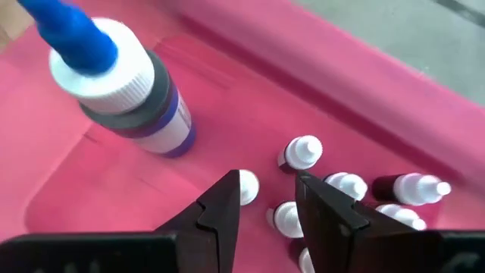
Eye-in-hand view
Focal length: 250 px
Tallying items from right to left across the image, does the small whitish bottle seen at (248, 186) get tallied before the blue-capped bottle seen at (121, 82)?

yes

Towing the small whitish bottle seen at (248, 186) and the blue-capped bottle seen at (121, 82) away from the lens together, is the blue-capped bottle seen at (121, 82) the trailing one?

yes

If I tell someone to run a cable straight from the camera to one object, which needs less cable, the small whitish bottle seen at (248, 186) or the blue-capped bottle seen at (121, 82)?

the blue-capped bottle

